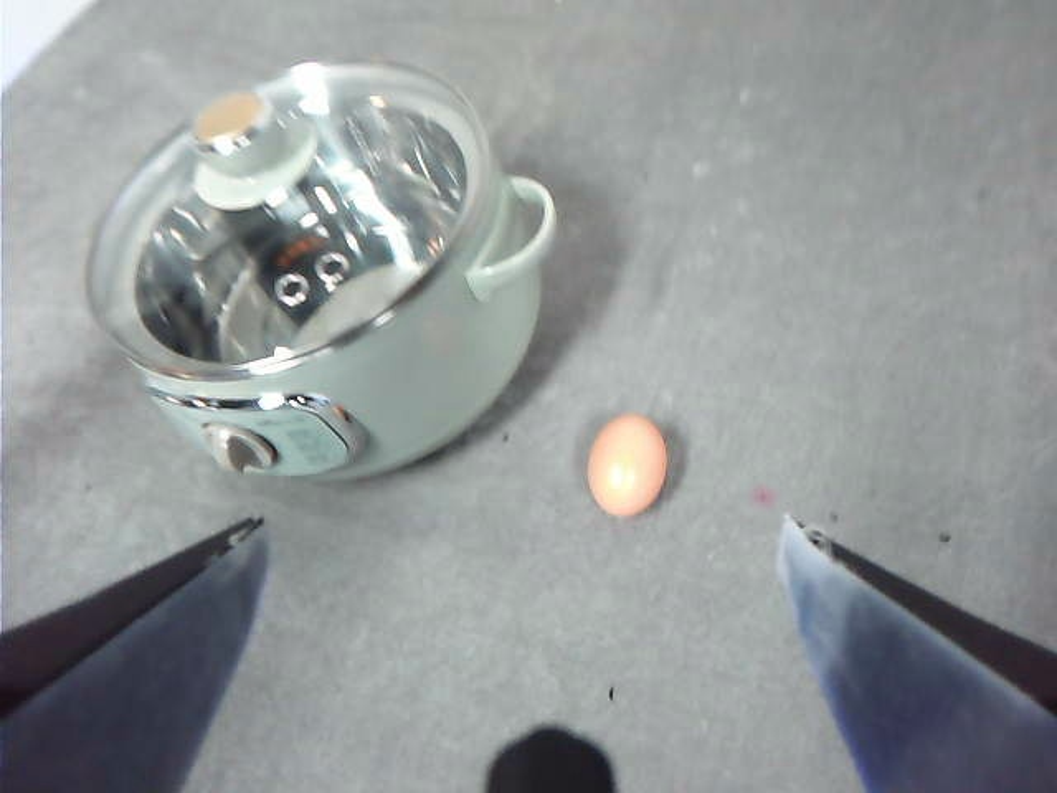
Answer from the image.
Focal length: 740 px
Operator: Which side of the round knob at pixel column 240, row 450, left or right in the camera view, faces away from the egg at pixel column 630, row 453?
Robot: Left
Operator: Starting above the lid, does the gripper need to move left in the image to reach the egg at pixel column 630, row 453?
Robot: No
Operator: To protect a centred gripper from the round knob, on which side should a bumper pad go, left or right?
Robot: Left
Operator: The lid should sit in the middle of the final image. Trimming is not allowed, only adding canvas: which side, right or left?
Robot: Left
